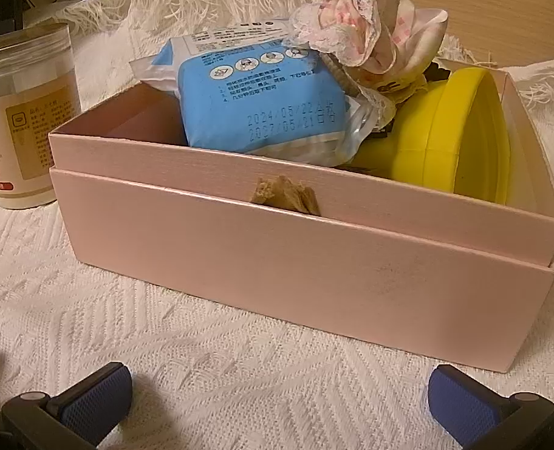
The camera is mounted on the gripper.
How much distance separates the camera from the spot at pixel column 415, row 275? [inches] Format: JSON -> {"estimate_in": 5.2}
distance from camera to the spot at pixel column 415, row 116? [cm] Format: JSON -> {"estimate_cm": 17.2}
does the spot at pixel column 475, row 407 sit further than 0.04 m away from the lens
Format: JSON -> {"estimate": true}
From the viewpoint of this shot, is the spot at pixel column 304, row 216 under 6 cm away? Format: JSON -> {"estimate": false}
